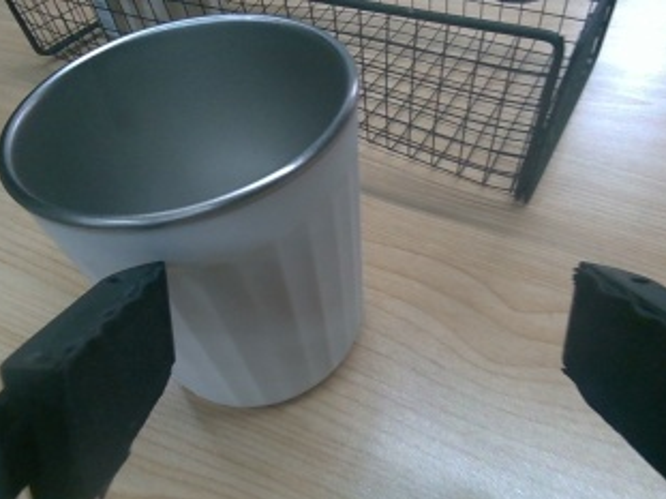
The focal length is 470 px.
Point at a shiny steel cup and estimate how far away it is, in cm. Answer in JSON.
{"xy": [178, 150], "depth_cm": 15.7}
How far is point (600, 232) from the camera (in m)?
0.201
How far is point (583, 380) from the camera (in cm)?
8.4
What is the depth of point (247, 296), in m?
0.112
